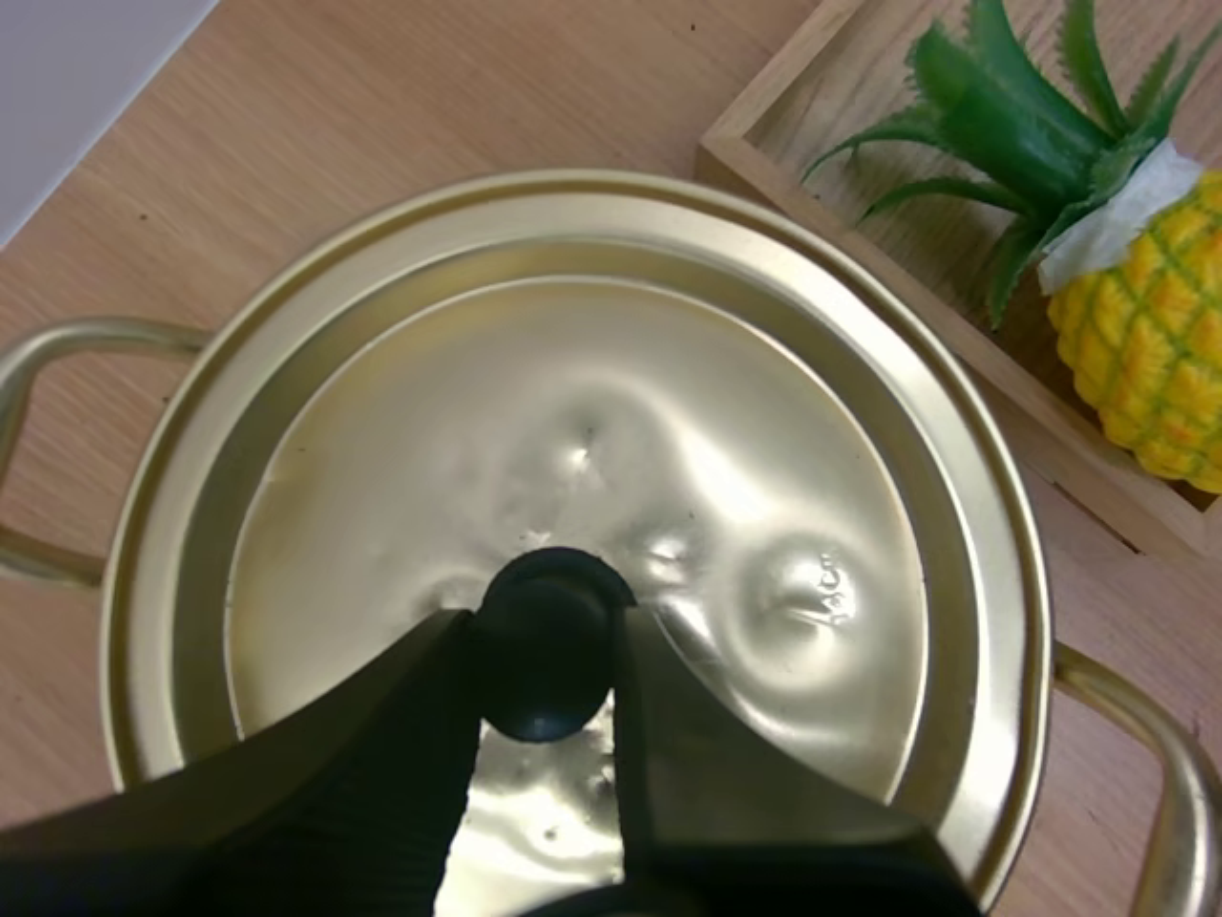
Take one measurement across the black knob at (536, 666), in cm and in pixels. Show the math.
Physical size ≈ 3.2 cm
Edges: (519, 739), (566, 548)
Apparent size = √((566 − 519)² + (739 − 548)²) = 197 px
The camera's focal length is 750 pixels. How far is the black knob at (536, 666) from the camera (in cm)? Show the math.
Distance from the camera = focal length × physical size / apparent size = 750 × 3.2 / 197 = 12.2 cm
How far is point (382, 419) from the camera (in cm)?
14.3
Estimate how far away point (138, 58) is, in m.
0.217
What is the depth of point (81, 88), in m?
0.210
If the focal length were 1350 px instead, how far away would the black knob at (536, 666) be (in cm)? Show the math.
Distance from the camera = focal length × physical size / apparent size = 1350 × 3.2 / 197 = 21.9 cm
